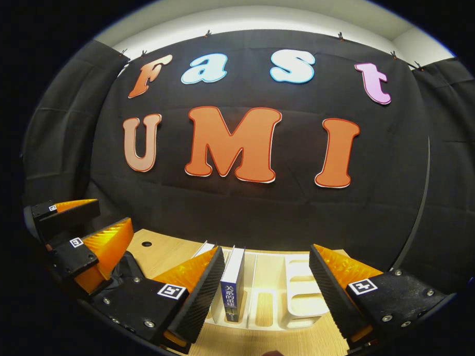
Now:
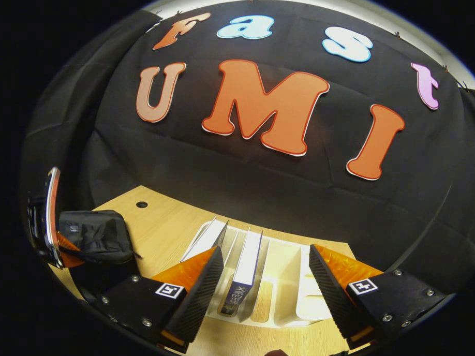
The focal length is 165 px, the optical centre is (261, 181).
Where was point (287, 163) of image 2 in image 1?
[263, 190]
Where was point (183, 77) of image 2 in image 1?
[161, 128]
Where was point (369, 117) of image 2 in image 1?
[324, 132]
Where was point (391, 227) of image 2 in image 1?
[382, 224]
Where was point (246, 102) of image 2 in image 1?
[217, 145]
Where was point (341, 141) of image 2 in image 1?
[304, 160]
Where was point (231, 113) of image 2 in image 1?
[206, 156]
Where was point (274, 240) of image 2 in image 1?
[261, 255]
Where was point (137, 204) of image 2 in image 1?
[142, 244]
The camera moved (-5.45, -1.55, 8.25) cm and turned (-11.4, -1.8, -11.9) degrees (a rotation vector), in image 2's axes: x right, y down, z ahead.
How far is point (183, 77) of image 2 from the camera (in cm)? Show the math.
Same point in image 1: (161, 128)
Lens distortion: too large to triangulate
Depth: about 42.9 cm
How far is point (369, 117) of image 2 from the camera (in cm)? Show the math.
Same point in image 1: (324, 132)
Lens distortion: too large to triangulate
Depth: about 39.6 cm
